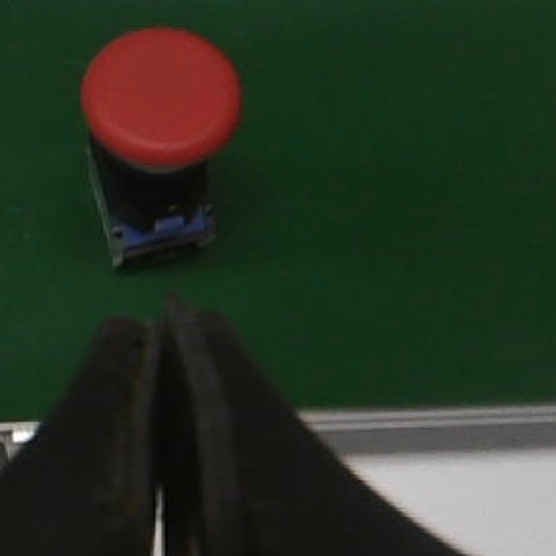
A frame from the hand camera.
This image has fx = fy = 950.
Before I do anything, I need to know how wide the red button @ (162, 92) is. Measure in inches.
1.5 in
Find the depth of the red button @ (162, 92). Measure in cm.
22.9 cm
